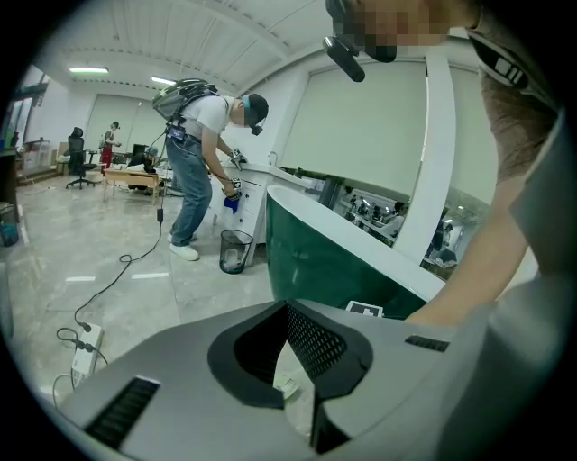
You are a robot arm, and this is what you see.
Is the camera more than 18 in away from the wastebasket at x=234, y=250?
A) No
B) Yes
B)
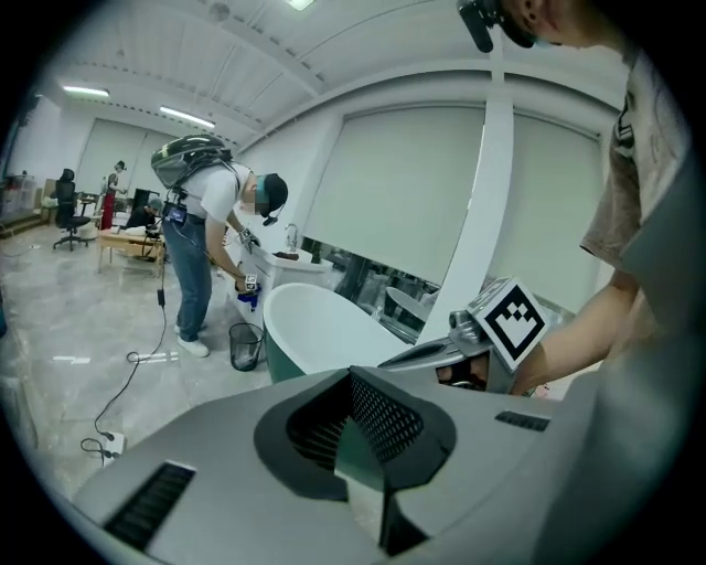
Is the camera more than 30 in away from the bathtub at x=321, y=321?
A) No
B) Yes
B)
